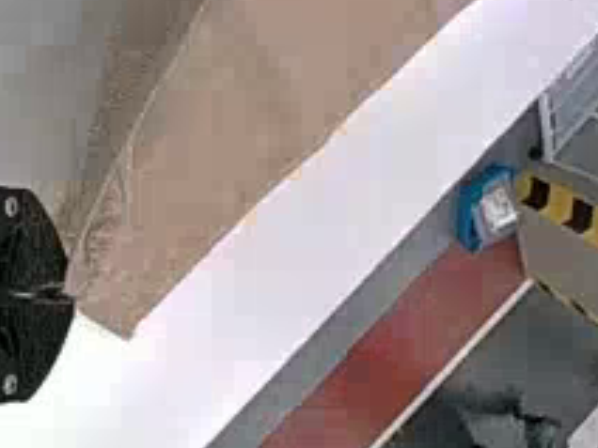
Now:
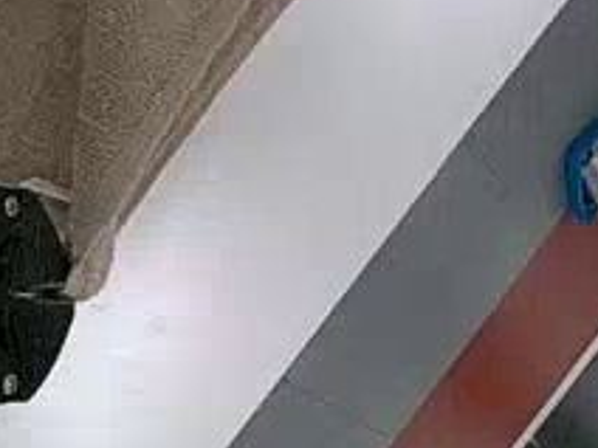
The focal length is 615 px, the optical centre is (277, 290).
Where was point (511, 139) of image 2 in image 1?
hidden
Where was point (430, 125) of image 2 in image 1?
[363, 252]
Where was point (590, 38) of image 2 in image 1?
hidden
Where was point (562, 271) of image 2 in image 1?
[443, 289]
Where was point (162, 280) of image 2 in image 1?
[169, 357]
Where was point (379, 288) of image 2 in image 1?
hidden
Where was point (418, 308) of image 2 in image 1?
hidden
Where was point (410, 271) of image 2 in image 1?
hidden
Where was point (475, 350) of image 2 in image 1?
[360, 351]
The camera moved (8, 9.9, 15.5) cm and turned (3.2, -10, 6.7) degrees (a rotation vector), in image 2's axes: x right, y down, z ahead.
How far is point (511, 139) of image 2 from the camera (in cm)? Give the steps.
Same point in image 1: hidden, so can't triangulate
Depth ≈ 177.3 cm
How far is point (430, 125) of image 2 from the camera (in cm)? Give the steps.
Same point in image 1: (363, 252)
Lens distortion: small
Corrected for the turn = (363, 252) rotated by (-3.2, 10, -6.7) degrees = (473, 269)
Disparity in y = 269 - 125 = 144 px
Pixels from centre = 269 - 290 = -21 px
Depth = (focal length × move down - pixels from centre × move ahead) / disparity = (615 × 9.9 - (-21) × 15.5) / 144 = (6088.5 - (-325.5)) / 144 = 6414 / 144 = 44.5 cm
